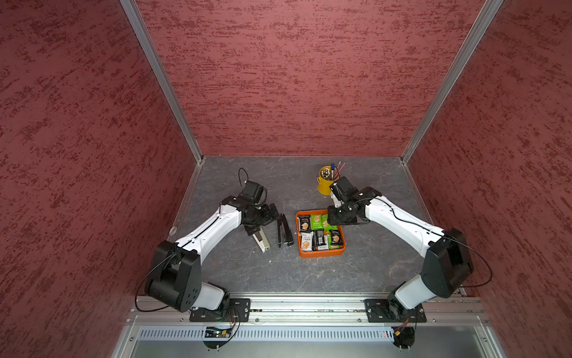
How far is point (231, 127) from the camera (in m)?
1.12
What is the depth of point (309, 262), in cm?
86.6
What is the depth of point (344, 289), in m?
0.81
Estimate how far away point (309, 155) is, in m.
1.28
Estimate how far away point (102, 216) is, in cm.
63.7
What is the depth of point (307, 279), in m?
0.83
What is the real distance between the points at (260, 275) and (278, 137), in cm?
68.2
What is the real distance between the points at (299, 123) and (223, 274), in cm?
76.4
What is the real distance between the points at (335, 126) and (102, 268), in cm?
105.3
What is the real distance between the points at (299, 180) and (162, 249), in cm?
77.0
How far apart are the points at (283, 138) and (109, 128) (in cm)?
72.1
